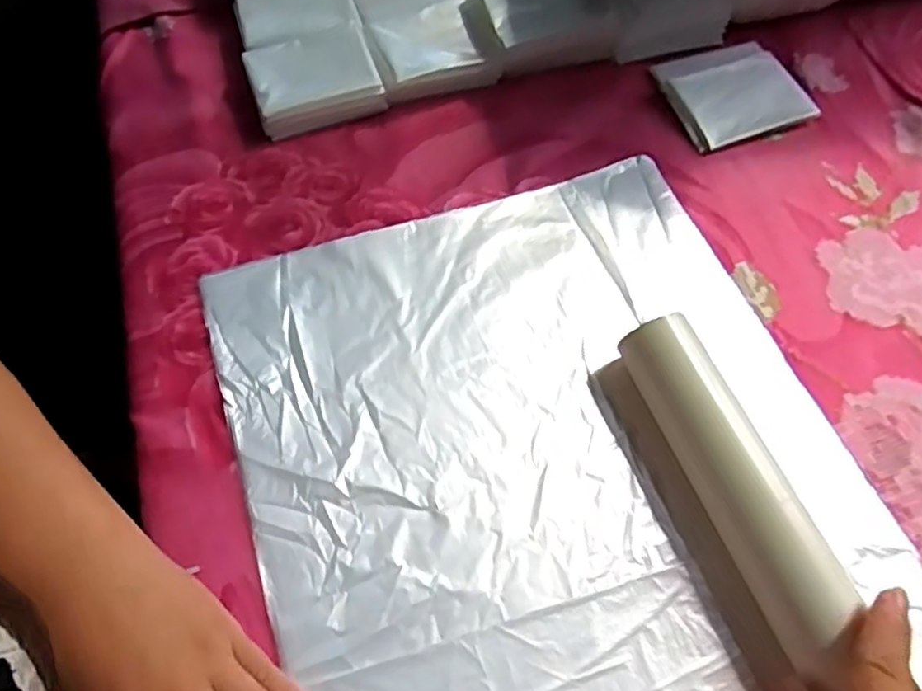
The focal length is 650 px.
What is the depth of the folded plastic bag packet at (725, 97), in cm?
46.1
